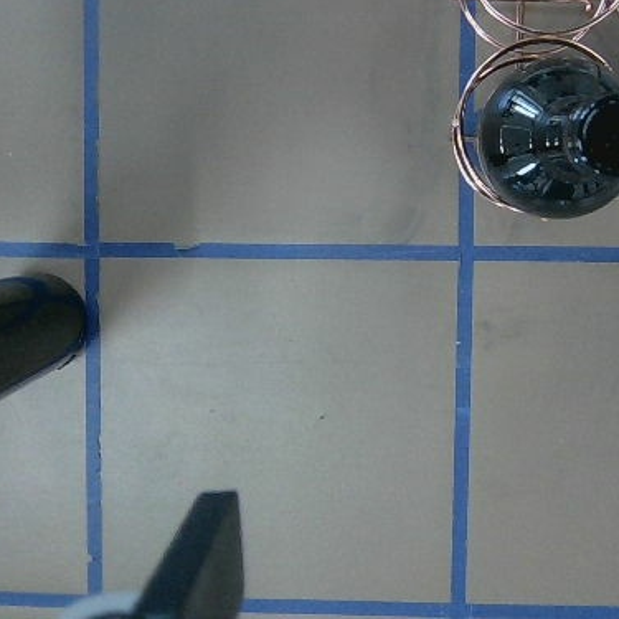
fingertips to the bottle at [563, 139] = 14 cm
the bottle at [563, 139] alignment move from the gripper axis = right by 4 cm / up by 8 cm
